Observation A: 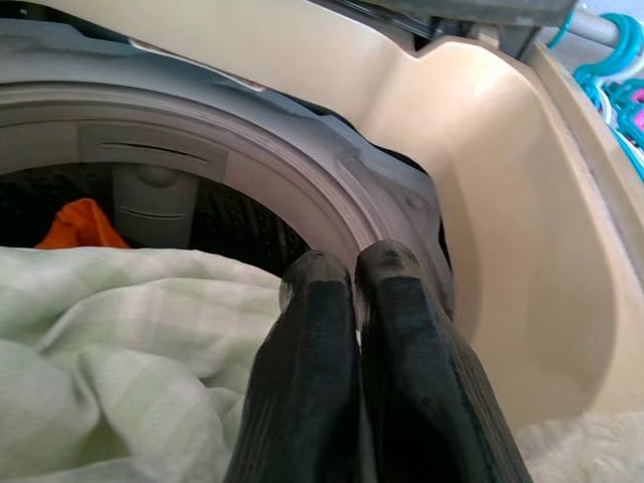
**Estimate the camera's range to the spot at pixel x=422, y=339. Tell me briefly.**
Estimated at 0.060 metres.

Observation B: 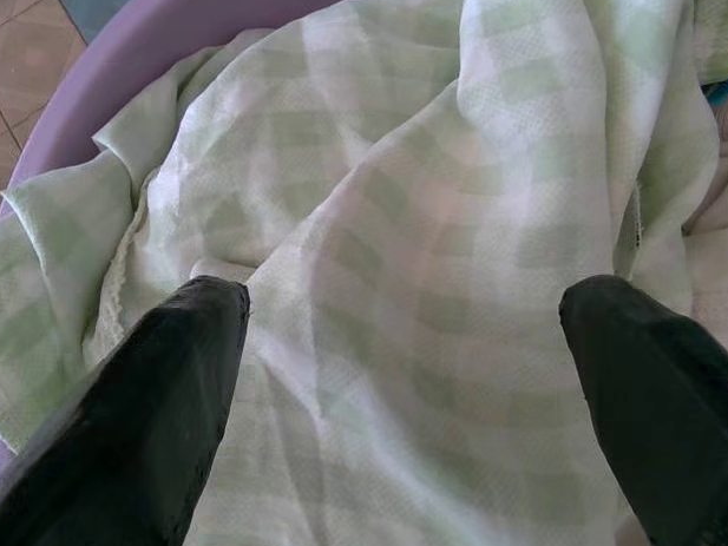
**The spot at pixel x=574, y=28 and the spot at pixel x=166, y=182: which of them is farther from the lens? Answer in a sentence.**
That's the spot at pixel x=166, y=182.

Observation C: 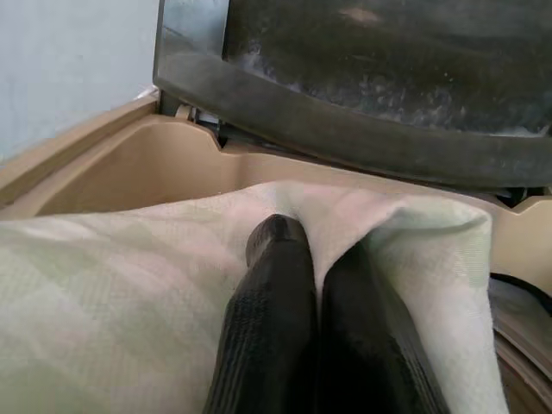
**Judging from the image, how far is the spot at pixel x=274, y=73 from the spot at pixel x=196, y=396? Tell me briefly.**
Somewhere around 0.317 metres.

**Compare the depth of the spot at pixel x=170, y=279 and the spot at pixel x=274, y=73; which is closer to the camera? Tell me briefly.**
the spot at pixel x=170, y=279

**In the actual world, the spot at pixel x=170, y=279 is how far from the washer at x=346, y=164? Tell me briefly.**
Best guess: 0.262 metres.

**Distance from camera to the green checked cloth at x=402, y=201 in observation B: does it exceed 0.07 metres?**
yes

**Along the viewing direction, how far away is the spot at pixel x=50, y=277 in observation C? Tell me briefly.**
Maybe 0.069 metres.

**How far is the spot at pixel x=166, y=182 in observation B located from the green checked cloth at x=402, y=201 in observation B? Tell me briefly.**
About 0.071 metres.

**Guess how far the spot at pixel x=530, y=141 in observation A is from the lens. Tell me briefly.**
About 0.255 metres.

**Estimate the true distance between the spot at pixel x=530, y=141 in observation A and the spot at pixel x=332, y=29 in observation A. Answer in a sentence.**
They're about 0.151 metres apart.

